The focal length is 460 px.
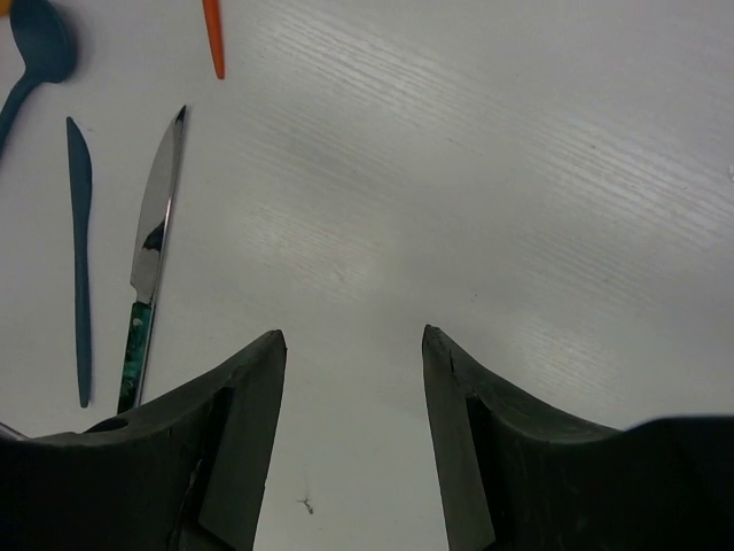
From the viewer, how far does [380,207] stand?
0.737 ft

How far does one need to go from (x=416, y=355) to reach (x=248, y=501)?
0.499 feet

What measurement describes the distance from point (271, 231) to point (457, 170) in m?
0.101

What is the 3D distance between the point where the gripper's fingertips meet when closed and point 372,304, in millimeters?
92

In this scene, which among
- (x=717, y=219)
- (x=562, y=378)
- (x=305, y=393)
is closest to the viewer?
(x=717, y=219)

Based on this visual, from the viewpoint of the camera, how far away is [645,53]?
182 millimetres

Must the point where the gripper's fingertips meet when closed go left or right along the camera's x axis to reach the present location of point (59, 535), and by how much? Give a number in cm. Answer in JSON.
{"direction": "left", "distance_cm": 2.7}

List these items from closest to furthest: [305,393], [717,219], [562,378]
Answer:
[717,219] < [562,378] < [305,393]

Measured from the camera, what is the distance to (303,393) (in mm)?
266

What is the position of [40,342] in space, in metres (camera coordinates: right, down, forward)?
(-0.223, 0.043, 0.304)

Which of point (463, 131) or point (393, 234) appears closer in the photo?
point (463, 131)

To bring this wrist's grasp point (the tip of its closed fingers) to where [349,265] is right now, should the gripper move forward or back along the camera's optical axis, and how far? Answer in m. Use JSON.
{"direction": "forward", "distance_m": 0.088}

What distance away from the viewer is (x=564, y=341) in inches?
8.79

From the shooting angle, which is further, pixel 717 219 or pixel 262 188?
pixel 262 188

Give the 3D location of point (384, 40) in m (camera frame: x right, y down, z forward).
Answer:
(0.007, -0.107, 0.202)

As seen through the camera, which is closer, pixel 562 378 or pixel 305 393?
pixel 562 378

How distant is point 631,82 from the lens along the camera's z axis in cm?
18.6

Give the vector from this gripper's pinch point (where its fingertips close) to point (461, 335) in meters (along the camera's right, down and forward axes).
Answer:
(0.053, 0.010, 0.085)

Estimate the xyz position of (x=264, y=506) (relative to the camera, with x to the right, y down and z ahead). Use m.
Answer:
(-0.070, 0.152, 0.299)

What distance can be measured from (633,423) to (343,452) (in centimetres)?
15.9

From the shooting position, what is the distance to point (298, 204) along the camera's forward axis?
23.4 centimetres

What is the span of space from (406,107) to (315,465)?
21.3 centimetres

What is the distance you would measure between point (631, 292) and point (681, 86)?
8.9 cm

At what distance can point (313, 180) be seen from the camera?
0.750ft

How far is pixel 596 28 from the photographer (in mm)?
183

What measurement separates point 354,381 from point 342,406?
0.063 feet

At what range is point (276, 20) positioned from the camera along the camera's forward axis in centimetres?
21.0
